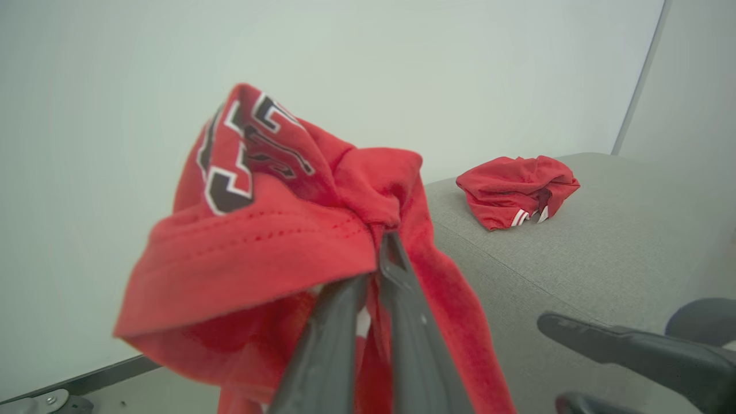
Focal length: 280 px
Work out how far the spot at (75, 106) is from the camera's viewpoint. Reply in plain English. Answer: Relative to the camera, the spot at (75, 106) sits at a depth of 380 mm.
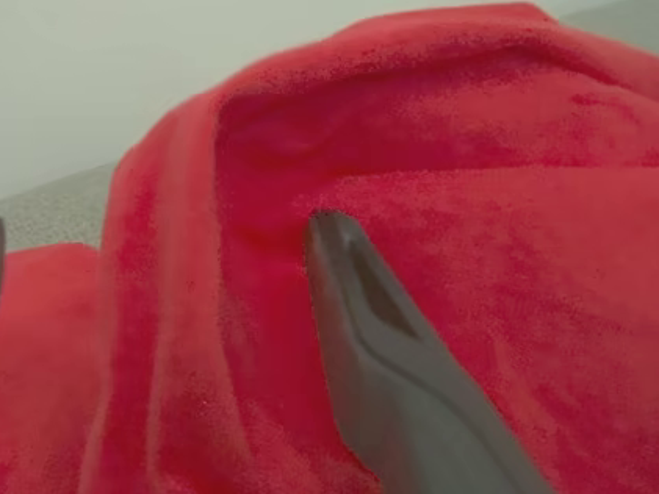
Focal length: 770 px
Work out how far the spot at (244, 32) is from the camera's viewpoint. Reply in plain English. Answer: Relative to the camera, the spot at (244, 32) sits at a depth of 425 mm.
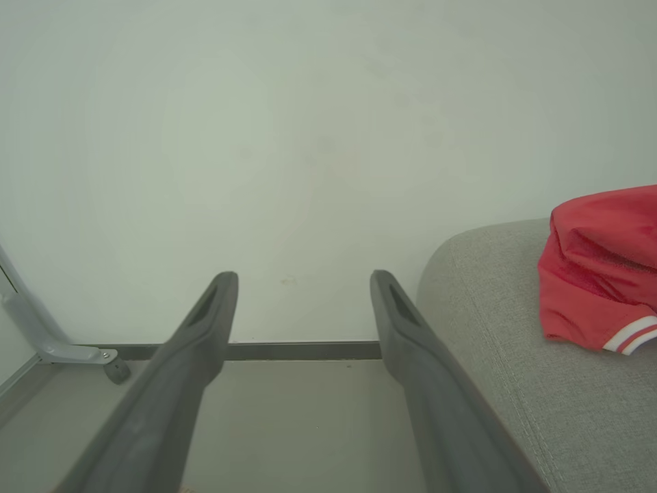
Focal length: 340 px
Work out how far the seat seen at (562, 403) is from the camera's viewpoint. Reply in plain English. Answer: Relative to the camera, the seat seen at (562, 403) sits at a depth of 225 mm.
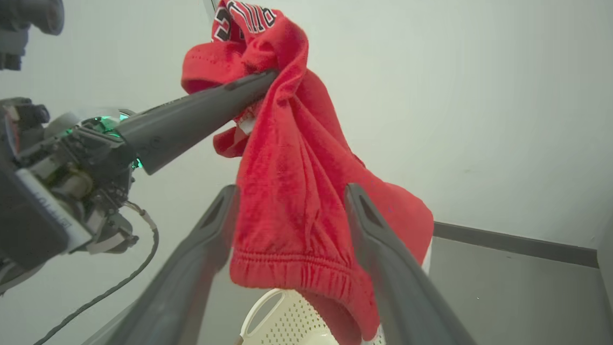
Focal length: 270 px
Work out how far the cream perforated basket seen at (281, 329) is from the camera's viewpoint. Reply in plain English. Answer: Relative to the camera, the cream perforated basket seen at (281, 329) sits at a depth of 502 mm.
